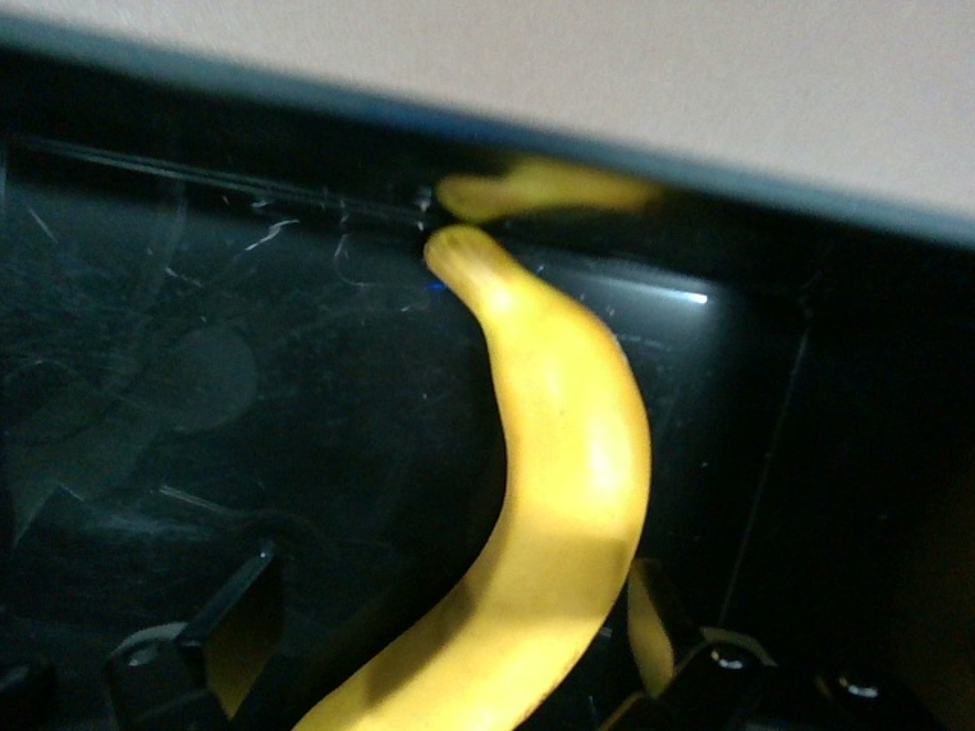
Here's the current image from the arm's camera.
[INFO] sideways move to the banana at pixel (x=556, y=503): right 0.026 m
